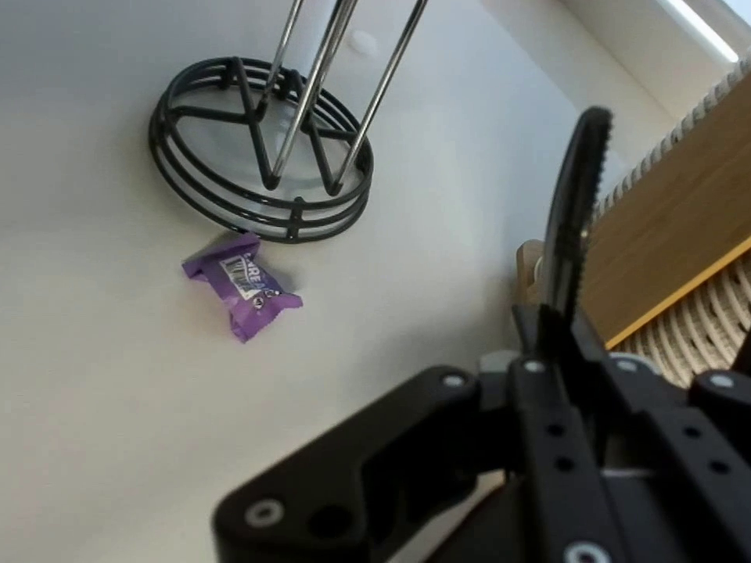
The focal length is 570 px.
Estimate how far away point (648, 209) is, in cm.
35.7
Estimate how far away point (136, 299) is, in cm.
33.6
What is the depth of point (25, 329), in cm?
29.8
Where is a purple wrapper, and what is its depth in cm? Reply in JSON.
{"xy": [222, 267], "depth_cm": 35.1}
